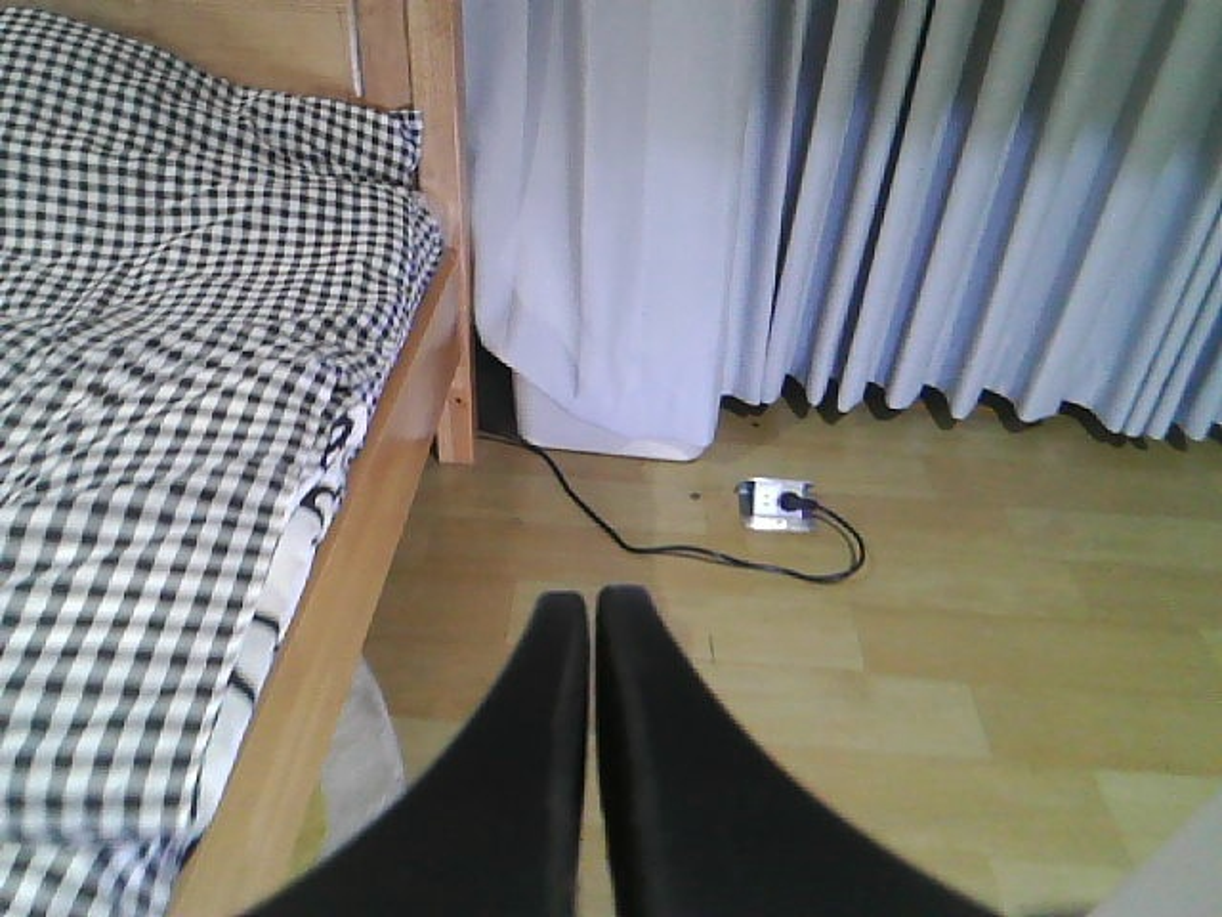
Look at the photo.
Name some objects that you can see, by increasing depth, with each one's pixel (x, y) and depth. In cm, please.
- black checkered bedsheet: [201, 276], 102.3 cm
- wooden bed frame: [369, 52], 125.6 cm
- white curtain: [680, 205], 133.2 cm
- white power strip: [758, 497], 152.2 cm

